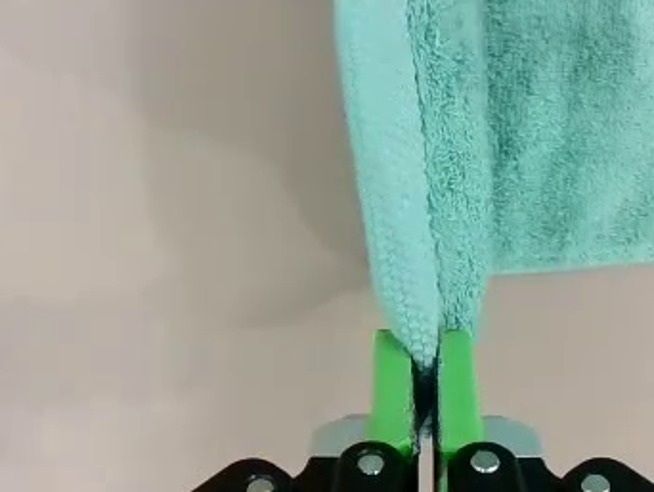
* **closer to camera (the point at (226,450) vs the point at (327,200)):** The point at (327,200)
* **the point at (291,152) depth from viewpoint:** 0.213 meters
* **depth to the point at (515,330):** 0.240 meters
